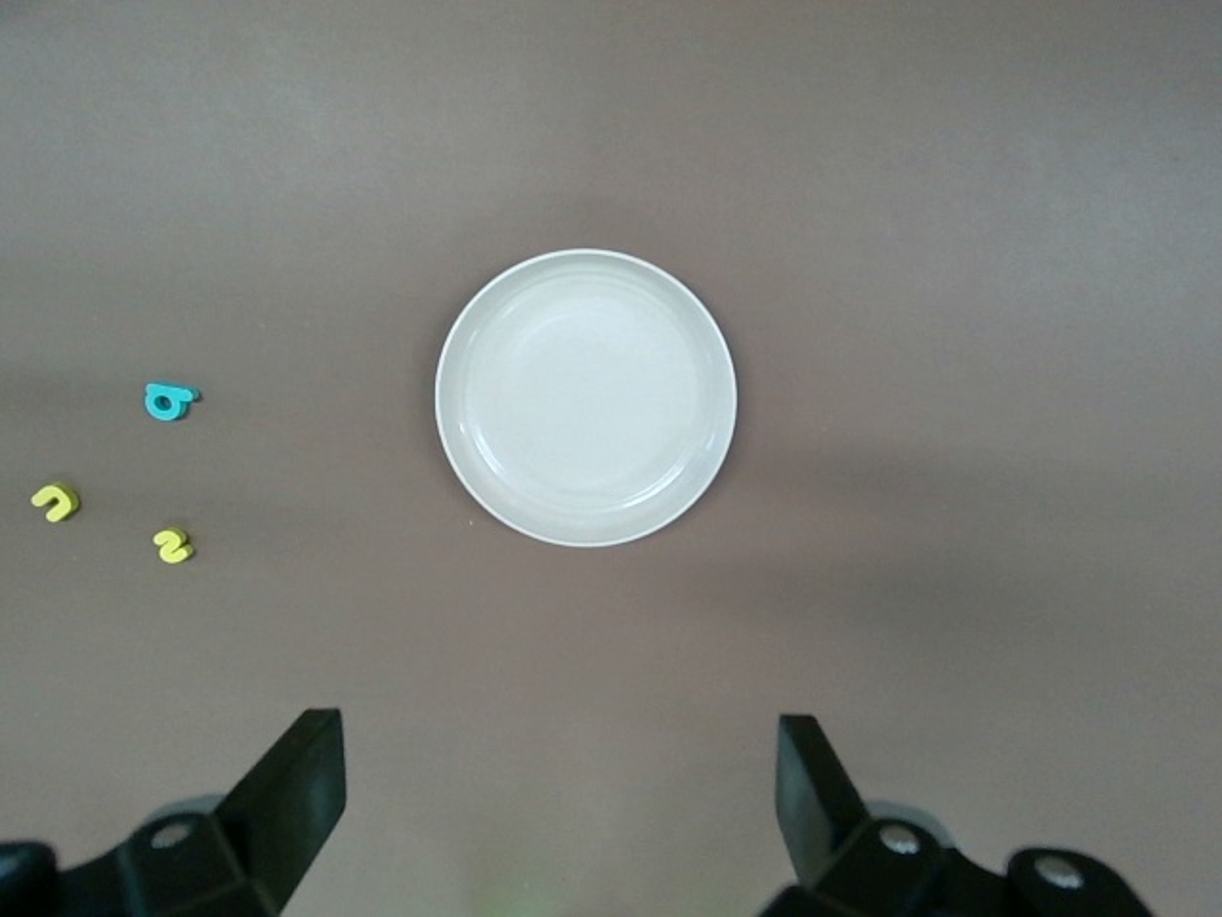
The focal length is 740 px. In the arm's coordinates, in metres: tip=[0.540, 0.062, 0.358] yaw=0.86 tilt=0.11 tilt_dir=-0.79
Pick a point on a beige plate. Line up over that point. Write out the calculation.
Beige plate: at (587, 400)
Going straight down, the gripper lands at: (599, 430)
Error right in the picture ≈ -0.007 m
Error up in the picture ≈ 0.022 m
Picture right, in the arm's axes = (cos(yaw), sin(yaw)) = (cos(0.86), sin(0.86)) = (0.652, 0.758)
Picture up, in the arm's axes = (-sin(yaw), cos(yaw)) = (-0.758, 0.652)
Move = error right * picture right + error up * picture up = -0.007 * (0.652, 0.758) + 0.022 * (-0.758, 0.652) = (-0.021, 0.009) m
New position = tip + move = (0.540, 0.062) + (-0.021, 0.009) = (0.519, 0.071) m
Distance to move = sqrt((-0.021)^2 + 0.009^2) = 0.023 m
Lined up to begin with (within 0.02 m)? 0.023 >= 0.02, so no
